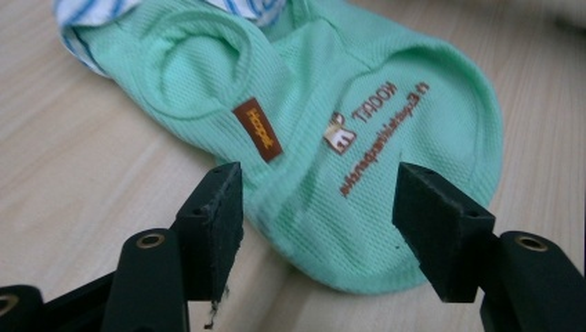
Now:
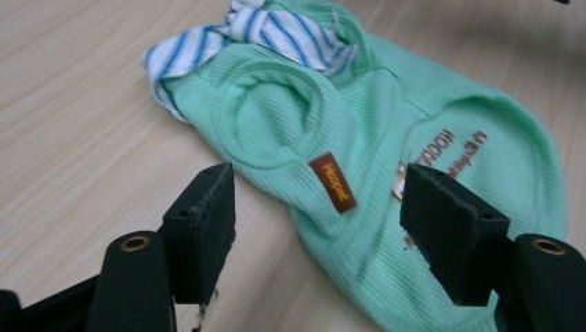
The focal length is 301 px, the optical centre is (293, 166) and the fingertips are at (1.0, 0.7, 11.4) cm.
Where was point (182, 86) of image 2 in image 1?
[100, 37]
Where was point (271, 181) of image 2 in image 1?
[193, 132]
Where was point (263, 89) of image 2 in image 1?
[193, 42]
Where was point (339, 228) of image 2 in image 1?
[264, 176]
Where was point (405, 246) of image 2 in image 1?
[339, 196]
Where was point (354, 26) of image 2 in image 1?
out of view
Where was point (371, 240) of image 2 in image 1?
[296, 185]
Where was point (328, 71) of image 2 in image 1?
[260, 20]
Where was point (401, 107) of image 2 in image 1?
[339, 57]
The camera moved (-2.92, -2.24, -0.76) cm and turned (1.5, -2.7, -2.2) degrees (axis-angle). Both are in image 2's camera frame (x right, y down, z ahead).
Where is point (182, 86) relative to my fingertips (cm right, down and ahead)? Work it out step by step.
Same point in image 1: (100, 37)
Lens distortion: small
Corrected for the turn = (100, 37) rotated by (-1.5, 2.7, 2.2) degrees = (126, 43)
Parallax in x = 126 - 182 = -56 px
Pixels from centre = 126 - 293 = -167 px
Depth = (focal length * move right - pixels from centre * move ahead) / parallax = (301 * (-2.92) - (-167) * (-0.76)) / (-56) = (-878.92 - 126.92) / (-56) = -1005.84 / (-56) = 18.0 cm
Right of the camera = (x - centre x) * depth / focal length = (182 - 293) * 18.0 / 301 = -6.6 cm
Down from the camera = (y - centre y) * depth / focal length = (86 - 166) * 18.0 / 301 = -4.8 cm
Offset = (right, down, depth) - fingertips = (-6.6, -4.8, 18.0) - (1.0, 0.7, 11.4) = (-7.6, -5.5, 6.6) cm
Would closing now pinch that exact spot? no
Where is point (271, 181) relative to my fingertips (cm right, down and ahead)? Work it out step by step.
Same point in image 1: (193, 132)
Lens distortion: small
Corrected for the turn = (193, 132) rotated by (-1.5, 2.7, 2.2) degrees = (210, 137)
Parallax in x = 210 - 271 = -61 px
Pixels from centre = 210 - 293 = -83 px
Depth = (focal length * move right - pixels from centre * move ahead) / parallax = (301 * (-2.92) - (-83) * (-0.76)) / (-61) = (-878.92 - 63.08) / (-61) = -942 / (-61) = 15.4 cm
Right of the camera = (x - centre x) * depth / focal length = (271 - 293) * 15.4 / 301 = -1.1 cm
Down from the camera = (y - centre y) * depth / focal length = (181 - 166) * 15.4 / 301 = 0.8 cm
Offset = (right, down, depth) - fingertips = (-1.1, 0.8, 15.4) - (1.0, 0.7, 11.4) = (-2.1, 0.1, 4.0) cm
Would closing now pinch that exact spot? no
